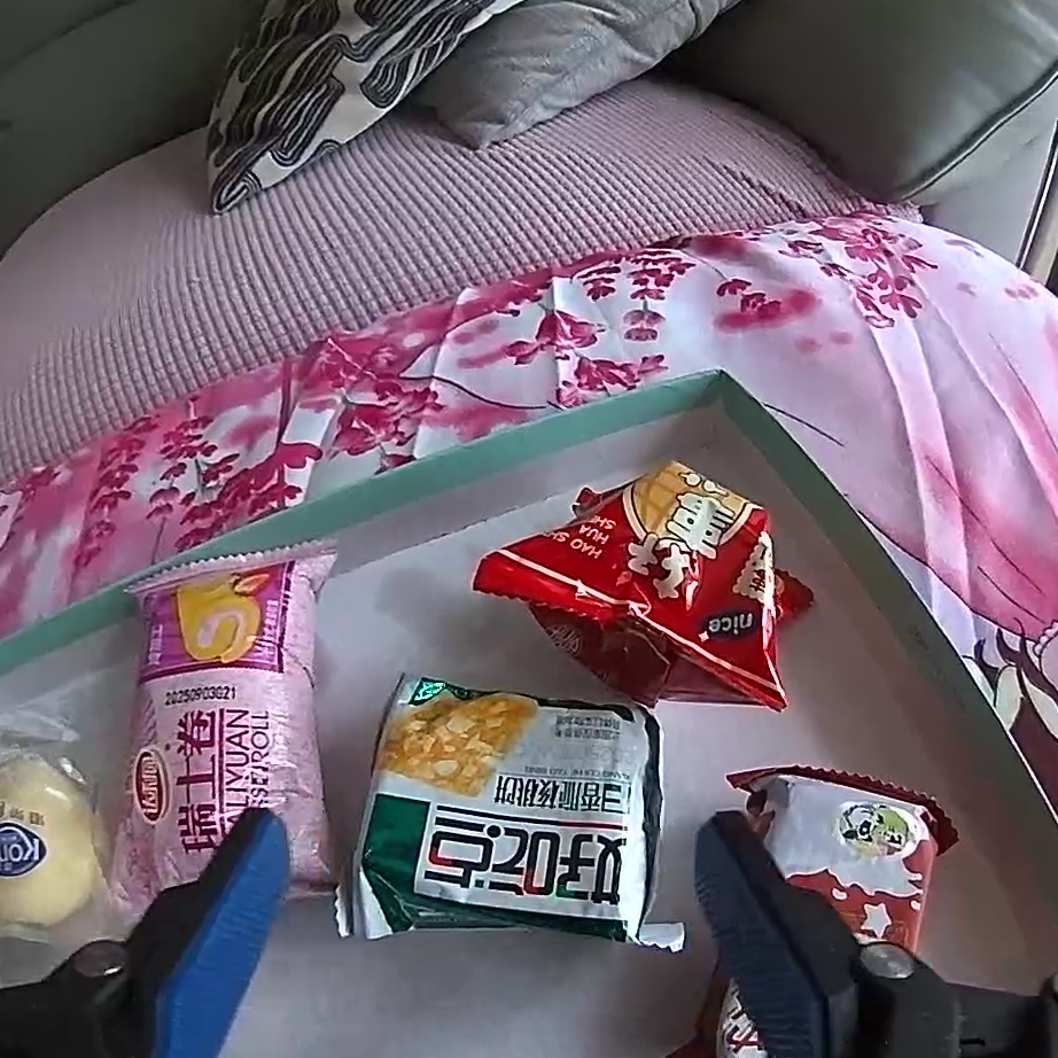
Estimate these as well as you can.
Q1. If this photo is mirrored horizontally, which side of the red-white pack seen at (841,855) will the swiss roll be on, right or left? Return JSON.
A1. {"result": "right"}

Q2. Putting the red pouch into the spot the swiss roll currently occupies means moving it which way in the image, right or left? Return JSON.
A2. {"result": "left"}

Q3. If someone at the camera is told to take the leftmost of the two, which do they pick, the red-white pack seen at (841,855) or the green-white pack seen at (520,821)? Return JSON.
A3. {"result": "the green-white pack"}

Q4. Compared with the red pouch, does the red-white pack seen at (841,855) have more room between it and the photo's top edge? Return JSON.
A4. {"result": "yes"}

